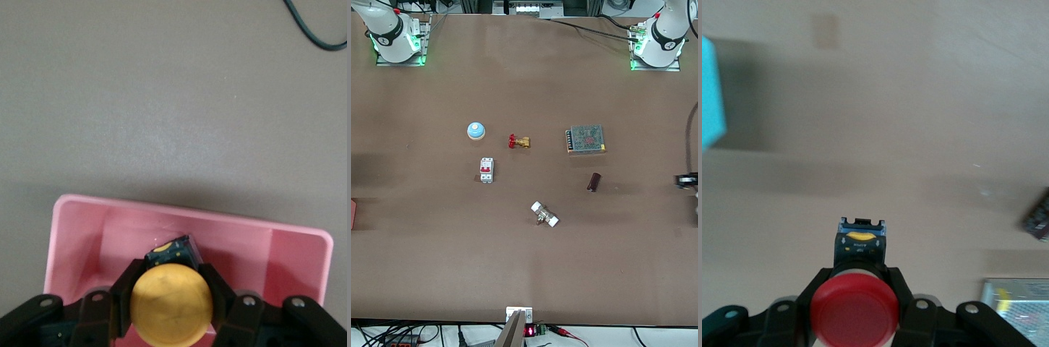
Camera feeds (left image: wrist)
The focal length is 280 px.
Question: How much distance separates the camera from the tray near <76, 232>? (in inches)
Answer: 6.5in

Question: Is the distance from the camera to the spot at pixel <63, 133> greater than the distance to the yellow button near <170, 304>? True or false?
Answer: True

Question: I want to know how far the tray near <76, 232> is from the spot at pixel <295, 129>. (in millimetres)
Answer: 170mm

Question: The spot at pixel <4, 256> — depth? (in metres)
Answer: 0.214m

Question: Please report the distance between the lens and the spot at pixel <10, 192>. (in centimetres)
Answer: 21.4cm

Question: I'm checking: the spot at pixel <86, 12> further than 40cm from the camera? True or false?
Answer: False

